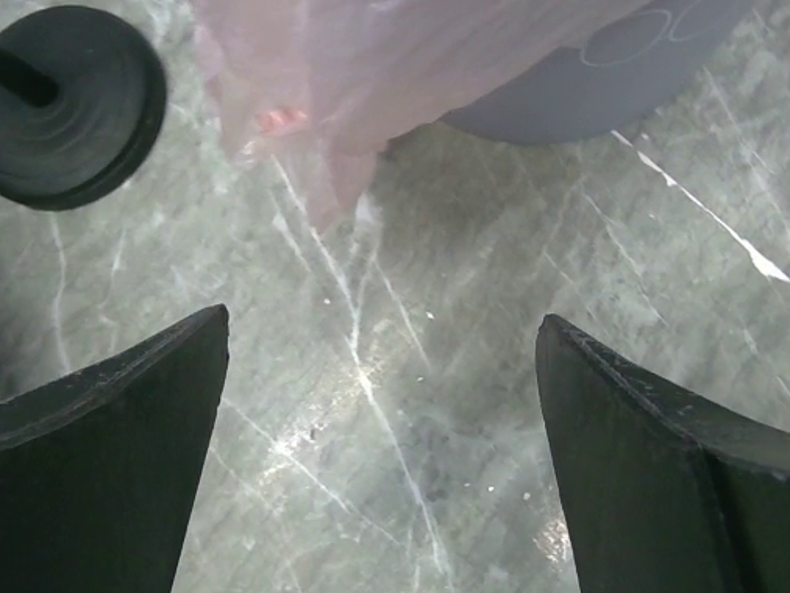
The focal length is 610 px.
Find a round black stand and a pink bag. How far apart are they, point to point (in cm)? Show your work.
Round black stand: at (55, 155), depth ≈ 31.2 cm
Pink bag: at (367, 2), depth ≈ 10.8 cm
Difference in the image plane ≈ 17.4 cm
Depth difference = 31.2 - 10.8 = 20.4 cm
Straight-line distance = sqrt(difference in the image plane^2 + depth difference^2) = sqrt(17.4^2 + 20.4^2) = 26.8 cm
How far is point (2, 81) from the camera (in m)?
0.293
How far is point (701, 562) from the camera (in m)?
0.067
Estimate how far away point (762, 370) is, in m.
0.263
